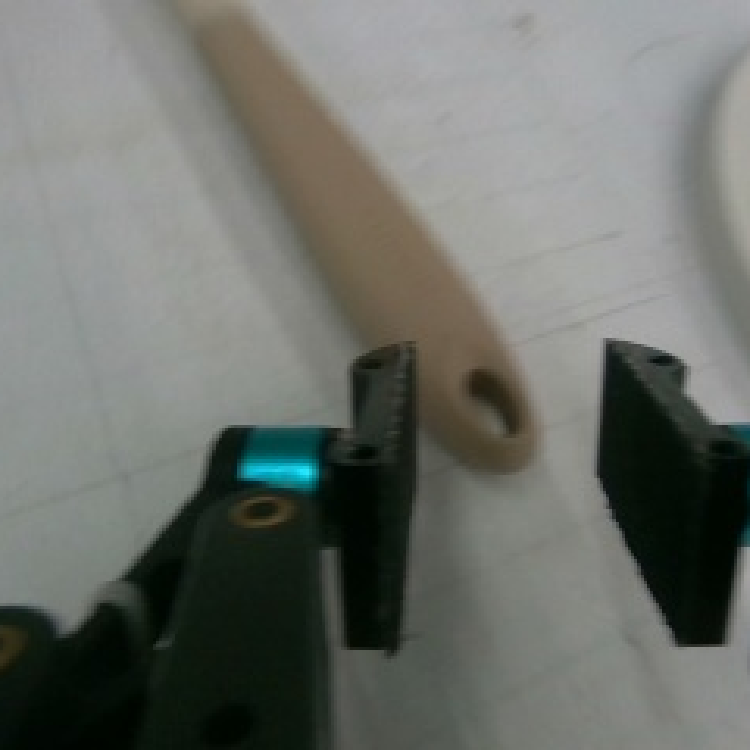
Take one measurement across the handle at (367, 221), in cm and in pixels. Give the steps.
Real size ≈ 2.0 cm
Endpoints: (317, 258), (398, 200)
Apparent size = √((398 − 317)² + (258 − 200)²) = 100 px
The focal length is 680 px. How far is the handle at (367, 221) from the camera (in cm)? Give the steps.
Depth = focal length × real size / apparent size = 680 × 2.0 / 100 = 13.6 cm
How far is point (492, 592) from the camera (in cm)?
11.7
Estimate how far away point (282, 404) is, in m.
0.13
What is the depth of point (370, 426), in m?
0.08
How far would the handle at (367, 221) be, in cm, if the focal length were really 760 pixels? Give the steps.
Depth = focal length × real size / apparent size = 760 × 2.0 / 100 = 15.2 cm
